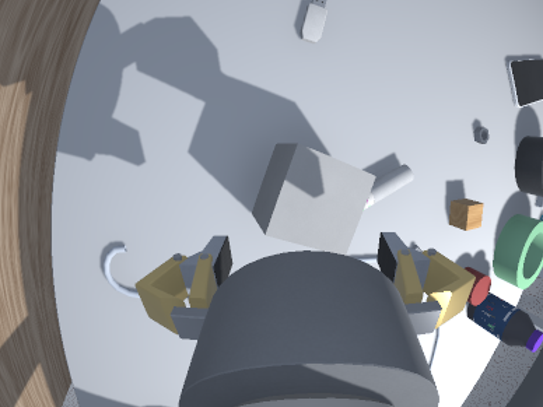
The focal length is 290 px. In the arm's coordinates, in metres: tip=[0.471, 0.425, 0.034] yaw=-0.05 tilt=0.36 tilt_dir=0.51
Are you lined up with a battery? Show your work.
Battery: pixel (389, 183)
Where the gripper would land: (292, 236)
Error right in the picture: about 0.105 m
Error up in the picture: about 0.023 m
Picture right, in the arm's axes = (cos(yaw), sin(yaw)) = (cos(-0.05), sin(-0.05)) = (0.999, -0.050)
Picture up, in the arm's axes = (-sin(yaw), cos(yaw)) = (0.050, 0.999)
Move = error right * picture right + error up * picture up = 0.105 * (0.999, -0.050) + 0.023 * (0.050, 0.999) = (0.106, 0.018) m
New position = tip + move = (0.471, 0.425) + (0.106, 0.018) = (0.577, 0.443) m
Distance to move = sqrt(0.106^2 + 0.018^2) = 0.108 m
Lined up (within 0.02 m)? 0.108 >= 0.02, so no
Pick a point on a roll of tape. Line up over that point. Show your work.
Roll of tape: pixel (517, 246)
Where the gripper would land: (292, 236)
Error right in the picture: about 0.332 m
Error up in the picture: about -0.069 m
Picture right, in the arm's axes = (cos(yaw), sin(yaw)) = (cos(-0.05), sin(-0.05)) = (0.999, -0.050)
Picture up, in the arm's axes = (-sin(yaw), cos(yaw)) = (0.050, 0.999)
Move = error right * picture right + error up * picture up = 0.332 * (0.999, -0.050) + (-0.069) * (0.050, 0.999) = (0.328, -0.086) m
New position = tip + move = (0.471, 0.425) + (0.328, -0.086) = (0.799, 0.339) m
Distance to move = sqrt(0.328^2 + (-0.086)^2) = 0.339 m
Lined up before the move (within 0.02 m)? 0.339 >= 0.02, so no
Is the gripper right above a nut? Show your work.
Nut: pixel (480, 134)
Where the gripper would land: (292, 236)
Error right in the picture: about 0.247 m
Error up in the picture: about 0.077 m
Picture right, in the arm's axes = (cos(yaw), sin(yaw)) = (cos(-0.05), sin(-0.05)) = (0.999, -0.050)
Picture up, in the arm's axes = (-sin(yaw), cos(yaw)) = (0.050, 0.999)
Move = error right * picture right + error up * picture up = 0.247 * (0.999, -0.050) + 0.077 * (0.050, 0.999) = (0.251, 0.065) m
New position = tip + move = (0.471, 0.425) + (0.251, 0.065) = (0.722, 0.490) m
Distance to move = sqrt(0.251^2 + 0.065^2) = 0.259 m
Lined up (within 0.02 m)? 0.259 >= 0.02, so no
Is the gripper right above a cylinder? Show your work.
Cylinder: pixel (479, 287)
Where the gripper would land: (292, 236)
Error right in the picture: about 0.254 m
Error up in the picture: about -0.112 m
Picture right, in the arm's axes = (cos(yaw), sin(yaw)) = (cos(-0.05), sin(-0.05)) = (0.999, -0.050)
Picture up, in the arm's axes = (-sin(yaw), cos(yaw)) = (0.050, 0.999)
Move = error right * picture right + error up * picture up = 0.254 * (0.999, -0.050) + (-0.112) * (0.050, 0.999) = (0.248, -0.125) m
New position = tip + move = (0.471, 0.425) + (0.248, -0.125) = (0.719, 0.300) m
Distance to move = sqrt(0.248^2 + (-0.125)^2) = 0.278 m
Lined up (within 0.02 m)? 0.278 >= 0.02, so no
